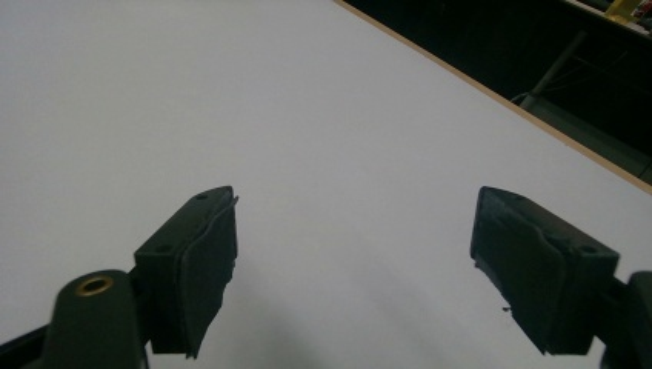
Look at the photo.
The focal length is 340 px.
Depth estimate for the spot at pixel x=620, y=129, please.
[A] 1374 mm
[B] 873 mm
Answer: A
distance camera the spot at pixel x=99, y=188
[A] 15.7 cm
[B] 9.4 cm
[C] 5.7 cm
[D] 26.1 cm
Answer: A
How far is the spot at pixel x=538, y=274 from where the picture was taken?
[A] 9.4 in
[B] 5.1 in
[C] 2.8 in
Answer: C
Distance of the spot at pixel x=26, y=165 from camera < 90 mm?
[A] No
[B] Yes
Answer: A
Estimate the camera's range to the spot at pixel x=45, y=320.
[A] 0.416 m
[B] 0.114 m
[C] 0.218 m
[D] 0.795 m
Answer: B
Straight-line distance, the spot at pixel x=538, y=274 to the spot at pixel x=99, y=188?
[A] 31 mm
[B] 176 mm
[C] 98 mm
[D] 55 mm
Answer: B
